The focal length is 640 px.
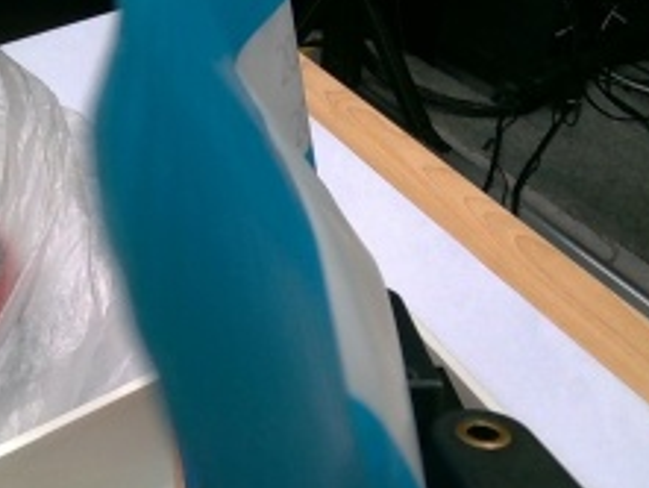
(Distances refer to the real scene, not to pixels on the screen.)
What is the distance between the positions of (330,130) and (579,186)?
113.4 cm

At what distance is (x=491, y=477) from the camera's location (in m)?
0.065

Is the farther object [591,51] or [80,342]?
[591,51]

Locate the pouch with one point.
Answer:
(248, 298)

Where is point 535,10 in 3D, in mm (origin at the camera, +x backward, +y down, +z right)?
(-1528, -531, 479)

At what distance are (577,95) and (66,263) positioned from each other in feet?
5.435

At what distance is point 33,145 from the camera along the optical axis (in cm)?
27.5

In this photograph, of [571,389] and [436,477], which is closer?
[436,477]

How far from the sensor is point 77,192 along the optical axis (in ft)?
0.947

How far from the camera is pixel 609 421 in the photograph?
12.79 inches

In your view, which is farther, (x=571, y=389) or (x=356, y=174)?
(x=356, y=174)

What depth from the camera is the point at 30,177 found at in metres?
0.269

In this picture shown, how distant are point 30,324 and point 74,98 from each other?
0.292 m

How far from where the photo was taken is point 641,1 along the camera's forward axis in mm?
1790

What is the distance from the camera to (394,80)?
1.552 m

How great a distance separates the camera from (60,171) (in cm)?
28.2

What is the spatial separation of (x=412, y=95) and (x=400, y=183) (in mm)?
1135

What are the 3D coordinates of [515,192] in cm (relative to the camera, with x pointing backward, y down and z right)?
(-145.4, -11.1, 41.9)
